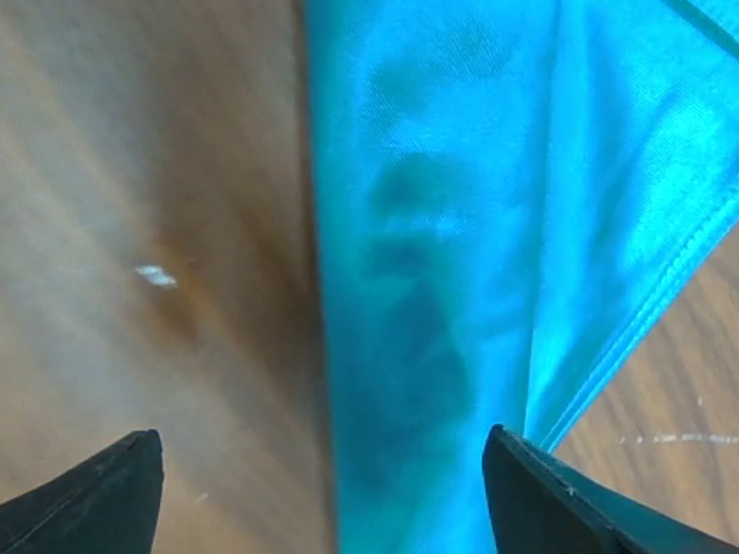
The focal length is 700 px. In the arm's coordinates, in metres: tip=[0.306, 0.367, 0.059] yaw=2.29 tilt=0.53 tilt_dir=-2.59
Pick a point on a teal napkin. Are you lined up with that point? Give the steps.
Teal napkin: pixel (553, 111)
Where the gripper would land: (307, 372)
Error right in the picture ≈ 0.058 m
Error up in the picture ≈ 0.068 m
Picture right, in the arm's axes = (cos(yaw), sin(yaw)) = (cos(2.29), sin(2.29)) = (-0.659, 0.752)
Picture up, in the arm's axes = (-sin(yaw), cos(yaw)) = (-0.752, -0.659)
Move = error right × picture right + error up × picture up = 0.058 × (-0.659, 0.752) + 0.068 × (-0.752, -0.659) = (-0.089, -0.001) m
Goal = tip + move = (0.306, 0.367) + (-0.089, -0.001) = (0.217, 0.366) m
Distance to move = √((-0.089)² + (-0.001)²) = 0.089 m
Lined up (within 0.02 m)? 0.089 ≥ 0.02, so no
